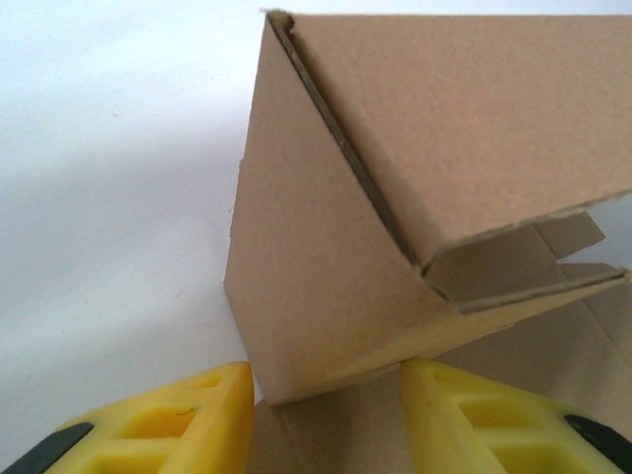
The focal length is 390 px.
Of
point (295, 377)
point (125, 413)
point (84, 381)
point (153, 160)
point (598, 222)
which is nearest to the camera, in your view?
point (125, 413)

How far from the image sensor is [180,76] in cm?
17.6

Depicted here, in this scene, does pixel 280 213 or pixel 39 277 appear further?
pixel 39 277

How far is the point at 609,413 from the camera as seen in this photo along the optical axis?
160 mm

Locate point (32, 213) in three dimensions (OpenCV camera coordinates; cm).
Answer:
(-9.4, -0.8, 12.9)

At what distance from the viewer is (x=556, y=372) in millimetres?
161

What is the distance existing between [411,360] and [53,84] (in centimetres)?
16.9

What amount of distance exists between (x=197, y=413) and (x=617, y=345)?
0.197 metres

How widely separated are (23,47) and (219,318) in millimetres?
139

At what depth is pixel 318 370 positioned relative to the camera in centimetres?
7.9

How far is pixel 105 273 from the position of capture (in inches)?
5.00

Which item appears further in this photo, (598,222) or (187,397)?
(598,222)

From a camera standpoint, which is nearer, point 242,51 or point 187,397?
point 187,397

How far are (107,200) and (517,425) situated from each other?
0.456ft

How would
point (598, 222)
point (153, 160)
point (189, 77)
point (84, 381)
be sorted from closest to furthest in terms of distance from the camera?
point (84, 381)
point (153, 160)
point (189, 77)
point (598, 222)

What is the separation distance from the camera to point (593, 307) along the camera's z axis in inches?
7.25

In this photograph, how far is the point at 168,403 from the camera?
0.233 feet

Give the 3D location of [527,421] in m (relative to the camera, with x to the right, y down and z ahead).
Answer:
(0.036, 0.031, 0.065)

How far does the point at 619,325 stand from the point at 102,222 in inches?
9.11

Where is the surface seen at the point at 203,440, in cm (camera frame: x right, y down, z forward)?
(-1.7, 3.2, 6.0)

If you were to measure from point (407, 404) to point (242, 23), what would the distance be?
0.202 metres

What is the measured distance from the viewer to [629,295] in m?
0.195

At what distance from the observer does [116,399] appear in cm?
11.2
